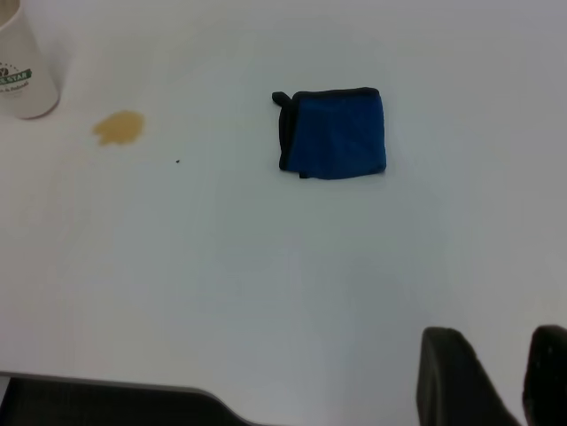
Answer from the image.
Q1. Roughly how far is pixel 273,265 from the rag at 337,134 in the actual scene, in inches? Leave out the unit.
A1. 6.5

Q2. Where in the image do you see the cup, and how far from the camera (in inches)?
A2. 23,74, 22.0 inches

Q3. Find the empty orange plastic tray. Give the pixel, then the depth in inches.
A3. empty orange plastic tray not found

